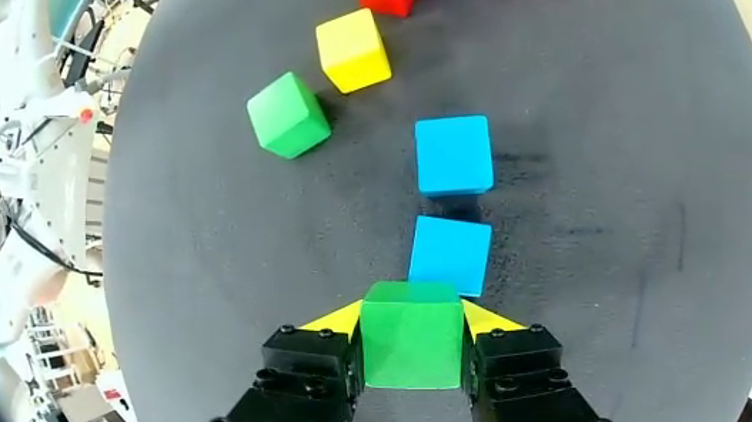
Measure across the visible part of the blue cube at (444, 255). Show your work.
True size ≈ 2.9 cm
Opposite edges: (413, 251), (487, 261)
Size in pixels = sqrt((487 - 413)^2 + (261 - 251)^2) = 75 px
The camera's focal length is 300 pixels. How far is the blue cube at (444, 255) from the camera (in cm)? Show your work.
Depth = focal length * true size / size in pixels = 300 * 2.9 / 75 = 11.6 cm
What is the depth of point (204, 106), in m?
0.169
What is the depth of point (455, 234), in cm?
11.6
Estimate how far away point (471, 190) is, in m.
0.122
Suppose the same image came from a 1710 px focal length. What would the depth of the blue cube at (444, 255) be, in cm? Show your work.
Depth = focal length * true size / size in pixels = 1710 * 2.9 / 75 = 66.1 cm
